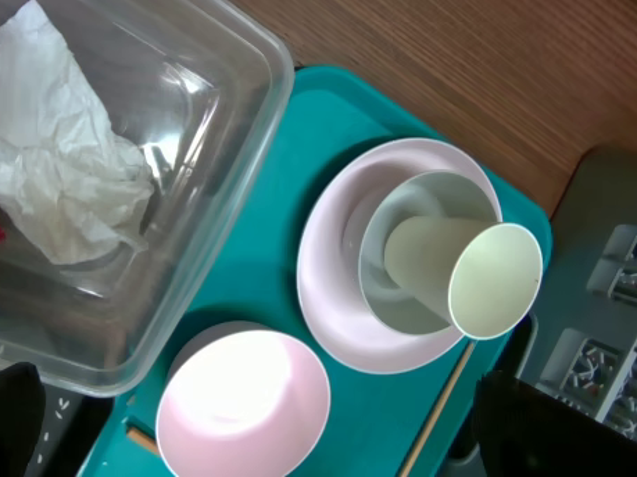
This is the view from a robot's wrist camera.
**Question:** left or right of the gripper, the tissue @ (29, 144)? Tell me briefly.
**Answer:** Confirmed: left.

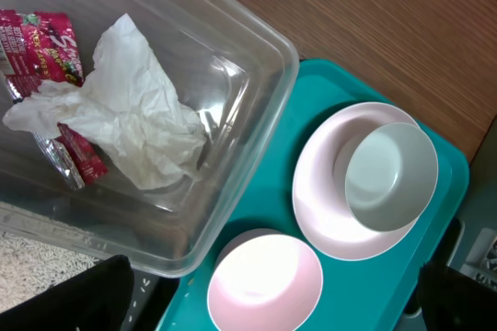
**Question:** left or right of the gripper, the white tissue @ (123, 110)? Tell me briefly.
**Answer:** Confirmed: left.

